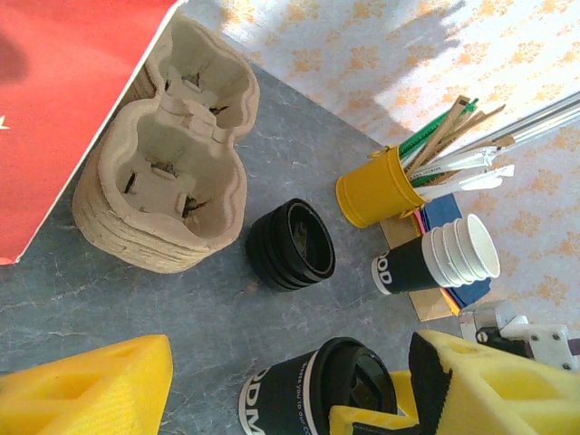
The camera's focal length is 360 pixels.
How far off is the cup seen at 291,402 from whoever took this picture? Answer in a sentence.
The depth is 25.8 cm.
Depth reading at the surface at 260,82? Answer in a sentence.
It's 52.9 cm away.
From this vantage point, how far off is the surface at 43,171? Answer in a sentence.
I'd estimate 14.2 cm.
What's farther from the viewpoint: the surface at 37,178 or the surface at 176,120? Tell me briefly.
the surface at 176,120
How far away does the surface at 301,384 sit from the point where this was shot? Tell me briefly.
Close to 25.6 cm.
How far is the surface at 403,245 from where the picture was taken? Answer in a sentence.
The camera is 52.8 cm from the surface at 403,245.
